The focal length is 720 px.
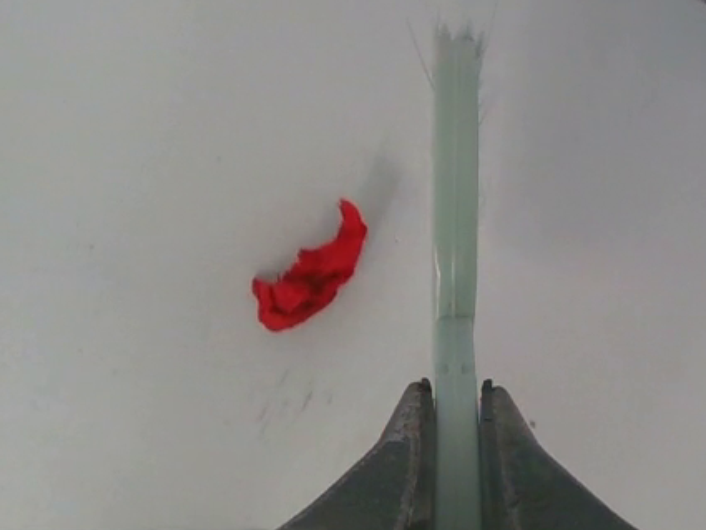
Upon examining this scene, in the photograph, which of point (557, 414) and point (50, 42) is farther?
point (557, 414)

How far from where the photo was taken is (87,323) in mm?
316

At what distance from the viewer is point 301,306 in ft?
1.031

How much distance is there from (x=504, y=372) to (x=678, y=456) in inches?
4.17

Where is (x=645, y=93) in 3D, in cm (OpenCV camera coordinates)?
(14.2, -8.3, 33.6)

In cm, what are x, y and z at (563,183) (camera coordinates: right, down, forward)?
(10.1, -3.9, 33.3)

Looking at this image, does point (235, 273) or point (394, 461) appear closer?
point (394, 461)

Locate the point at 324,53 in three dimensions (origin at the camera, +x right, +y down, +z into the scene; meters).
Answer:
(-0.011, -0.091, 0.322)

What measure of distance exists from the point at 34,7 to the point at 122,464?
0.188m

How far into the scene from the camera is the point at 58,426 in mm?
315

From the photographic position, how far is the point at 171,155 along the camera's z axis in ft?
1.041

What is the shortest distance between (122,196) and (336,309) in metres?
0.099

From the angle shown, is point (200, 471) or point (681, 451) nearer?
point (200, 471)

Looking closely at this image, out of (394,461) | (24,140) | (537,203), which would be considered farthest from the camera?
(537,203)

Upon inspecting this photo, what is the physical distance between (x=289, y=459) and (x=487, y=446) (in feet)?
0.762

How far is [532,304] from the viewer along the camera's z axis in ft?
1.093

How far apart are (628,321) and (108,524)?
0.254 meters

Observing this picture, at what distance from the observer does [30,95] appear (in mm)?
312

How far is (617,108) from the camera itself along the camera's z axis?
1.098ft

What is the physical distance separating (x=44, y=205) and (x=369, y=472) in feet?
0.840

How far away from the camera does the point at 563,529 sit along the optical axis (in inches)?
2.93

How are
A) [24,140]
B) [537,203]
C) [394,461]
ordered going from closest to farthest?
[394,461]
[24,140]
[537,203]

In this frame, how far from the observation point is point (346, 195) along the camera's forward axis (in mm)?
324
